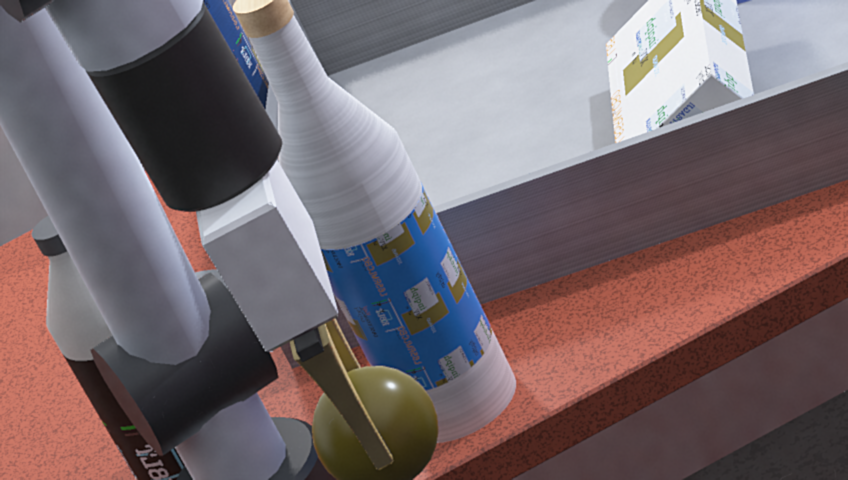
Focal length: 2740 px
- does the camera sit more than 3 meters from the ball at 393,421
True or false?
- false
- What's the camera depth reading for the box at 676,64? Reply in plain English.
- 1.8 meters, roughly.
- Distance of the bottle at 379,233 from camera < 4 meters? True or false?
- true
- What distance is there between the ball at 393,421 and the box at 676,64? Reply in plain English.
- Roughly 0.6 meters in a straight line.
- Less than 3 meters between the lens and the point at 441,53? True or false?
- true
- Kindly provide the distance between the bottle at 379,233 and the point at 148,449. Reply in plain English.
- It comes to 0.2 meters.
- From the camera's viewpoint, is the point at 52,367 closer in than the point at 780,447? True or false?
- true
